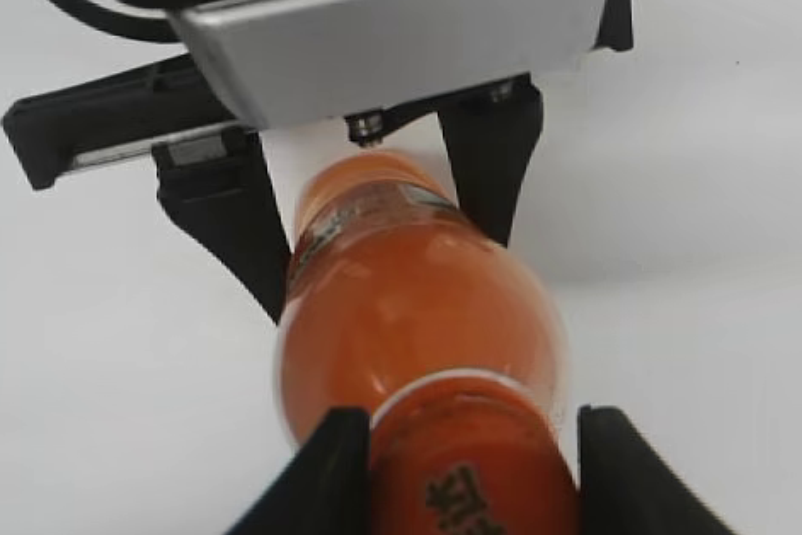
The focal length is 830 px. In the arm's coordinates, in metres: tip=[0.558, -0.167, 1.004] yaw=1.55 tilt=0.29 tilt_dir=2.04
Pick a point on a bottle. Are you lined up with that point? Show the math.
Bottle: at (412, 300)
Where the gripper would land: (476, 478)
Gap right in the image: about -0.003 m
Gap up in the image: about 0.020 m
Image right, in the arm's axes = (cos(yaw), sin(yaw)) = (cos(1.55), sin(1.55)) = (0.021, 1.000)
Image up, in the arm's axes = (-sin(yaw), cos(yaw)) = (-1.000, 0.021)
Move = gap right * image right + gap up * image up = -0.003 * (0.021, 1.000) + 0.020 * (-1.000, 0.021) = (-0.020, -0.003) m
Target = tip + move = (0.558, -0.167) + (-0.020, -0.003) = (0.538, -0.170) m
Distance to move = sqrt((-0.020)^2 + (-0.003)^2) = 0.02022 m
Lined up (within 0.02 m)? 0.02022 >= 0.02, so no
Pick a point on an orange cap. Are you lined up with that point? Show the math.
Orange cap: at (472, 513)
Where the gripper would land: (476, 478)
Gap right in the image: about -0.005 m
Gap up in the image: about 0.004 m
Image right, in the arm's axes = (cos(yaw), sin(yaw)) = (cos(1.55), sin(1.55)) = (0.021, 1.000)
Image up, in the arm's axes = (-sin(yaw), cos(yaw)) = (-1.000, 0.021)
Move = gap right * image right + gap up * image up = -0.005 * (0.021, 1.000) + 0.004 * (-1.000, 0.021) = (-0.004, -0.005) m
Target = tip + move = (0.558, -0.167) + (-0.004, -0.005) = (0.554, -0.172) m
Distance to move = sqrt((-0.004)^2 + (-0.005)^2) = 0.006 m
Lined up (within 0.02 m)? 0.006 < 0.02, so yes
